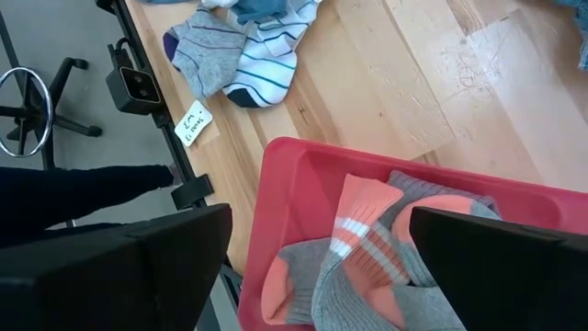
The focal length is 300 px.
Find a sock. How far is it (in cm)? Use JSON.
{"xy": [207, 54], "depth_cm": 32.1}
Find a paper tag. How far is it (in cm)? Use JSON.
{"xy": [197, 119], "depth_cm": 35.7}
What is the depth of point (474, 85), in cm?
26.2
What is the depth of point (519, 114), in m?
0.251
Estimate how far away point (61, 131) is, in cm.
168.9
